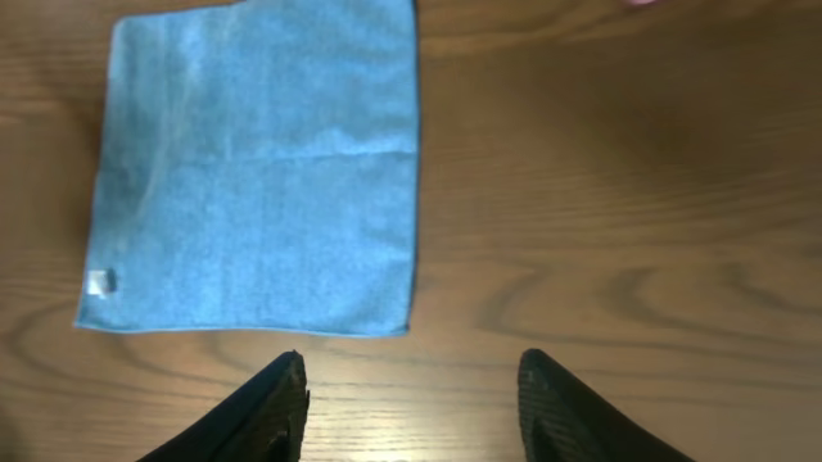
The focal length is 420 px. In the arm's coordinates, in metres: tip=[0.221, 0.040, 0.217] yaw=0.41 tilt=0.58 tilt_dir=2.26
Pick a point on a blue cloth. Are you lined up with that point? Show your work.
Blue cloth: pixel (254, 220)
Going straight down, the gripper lands at: (462, 313)
Error right in the image ~ -0.175 m
Error up in the image ~ 0.076 m
Image right, in the arm's axes = (cos(yaw), sin(yaw)) = (cos(0.41), sin(0.41)) = (0.917, 0.399)
Image up, in the arm's axes = (-sin(yaw), cos(yaw)) = (-0.399, 0.917)
Move = error right * image right + error up * image up = -0.175 * (0.917, 0.399) + 0.076 * (-0.399, 0.917) = (-0.191, 0.000) m
Target = tip + move = (0.221, 0.040) + (-0.191, 0.000) = (0.030, 0.040) m
Distance to move = sqrt((-0.191)**2 + 0.000**2) = 0.191 m
Lined up (within 0.02 m)? 0.191 >= 0.02, so no
